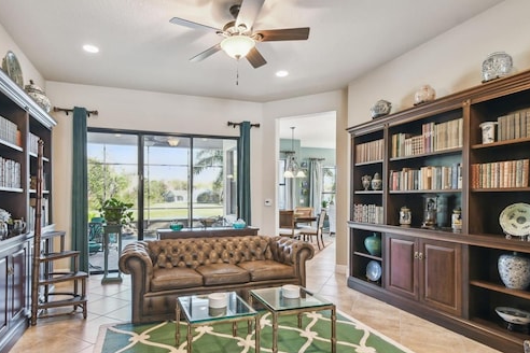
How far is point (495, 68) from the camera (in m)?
2.840
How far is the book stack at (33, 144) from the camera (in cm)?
387.3
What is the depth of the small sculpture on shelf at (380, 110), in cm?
420.3
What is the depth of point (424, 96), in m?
3.580
